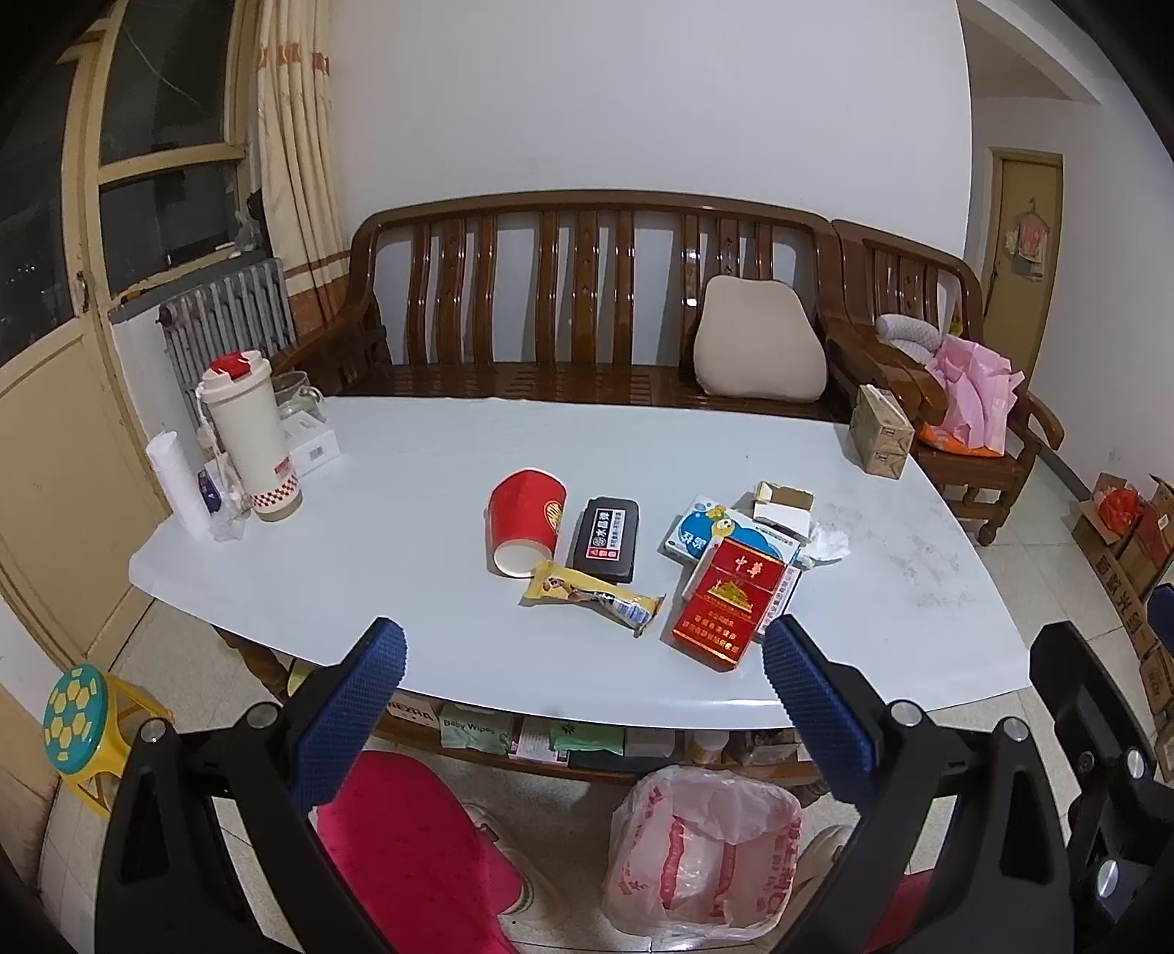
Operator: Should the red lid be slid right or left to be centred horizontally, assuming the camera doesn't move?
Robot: right
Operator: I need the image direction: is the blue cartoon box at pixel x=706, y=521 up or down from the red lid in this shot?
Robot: down
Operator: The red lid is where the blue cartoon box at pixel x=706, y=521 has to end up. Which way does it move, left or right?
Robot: left
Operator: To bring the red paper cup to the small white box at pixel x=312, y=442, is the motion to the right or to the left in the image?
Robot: left
